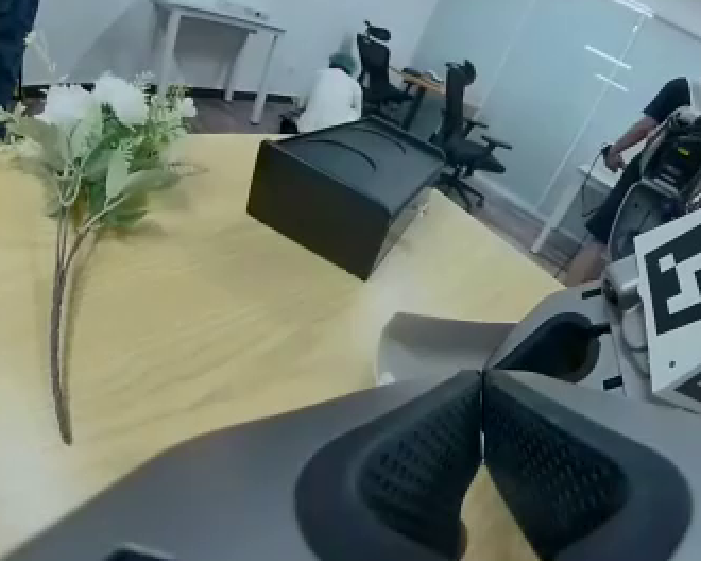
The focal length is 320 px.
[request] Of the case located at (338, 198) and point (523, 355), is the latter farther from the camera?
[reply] No.
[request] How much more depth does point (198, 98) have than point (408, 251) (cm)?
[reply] 217.4 cm.
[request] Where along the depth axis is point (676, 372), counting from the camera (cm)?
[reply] 8.9 cm.
